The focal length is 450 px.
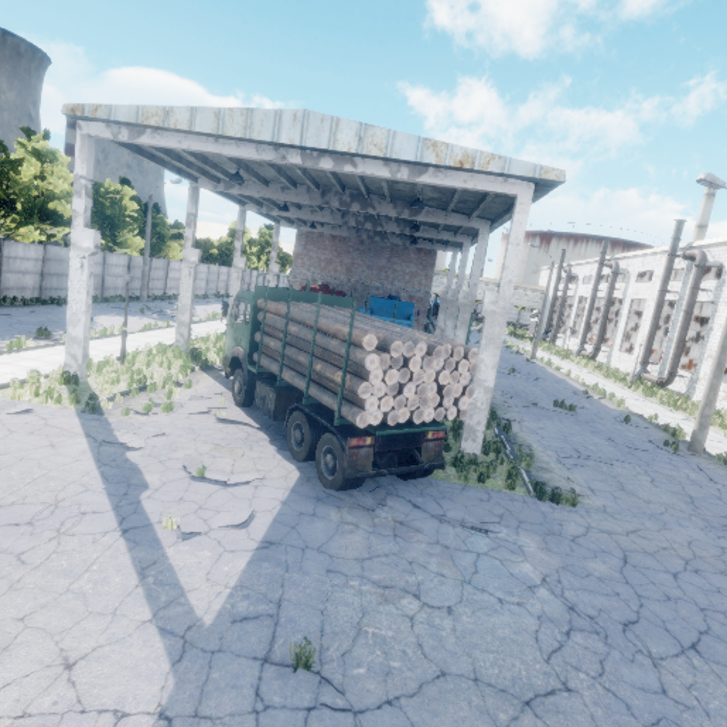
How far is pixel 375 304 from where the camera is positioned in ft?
94.3

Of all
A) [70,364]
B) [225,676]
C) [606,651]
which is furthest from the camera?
[70,364]

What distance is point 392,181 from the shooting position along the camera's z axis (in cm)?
1653

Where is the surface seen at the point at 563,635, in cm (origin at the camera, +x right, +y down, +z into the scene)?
(292, 396, 669)

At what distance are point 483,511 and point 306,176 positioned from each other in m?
13.6

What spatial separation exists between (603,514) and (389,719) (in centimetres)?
817

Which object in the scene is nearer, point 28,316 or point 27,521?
point 27,521

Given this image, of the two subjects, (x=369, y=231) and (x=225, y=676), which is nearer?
(x=225, y=676)

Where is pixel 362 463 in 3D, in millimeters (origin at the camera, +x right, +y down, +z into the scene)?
(-11, 2081, 9584)

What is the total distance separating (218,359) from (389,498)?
41.2 feet

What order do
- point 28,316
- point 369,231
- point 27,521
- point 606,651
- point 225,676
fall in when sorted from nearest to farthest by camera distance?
1. point 225,676
2. point 606,651
3. point 27,521
4. point 28,316
5. point 369,231

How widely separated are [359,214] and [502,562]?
2123 cm

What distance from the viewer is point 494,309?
1302 centimetres

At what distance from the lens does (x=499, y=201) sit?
51.4 feet

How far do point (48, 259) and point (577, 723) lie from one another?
3516cm

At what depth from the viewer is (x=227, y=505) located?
8748mm

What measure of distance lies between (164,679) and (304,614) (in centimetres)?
183

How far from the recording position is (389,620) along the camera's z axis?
6.45m

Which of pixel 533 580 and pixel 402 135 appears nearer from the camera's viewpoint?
pixel 533 580

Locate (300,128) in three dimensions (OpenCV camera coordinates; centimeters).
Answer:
(-174, -653, 1237)

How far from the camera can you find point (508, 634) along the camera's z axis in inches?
258

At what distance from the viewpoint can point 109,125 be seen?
1328 cm

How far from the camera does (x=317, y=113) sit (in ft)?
40.2
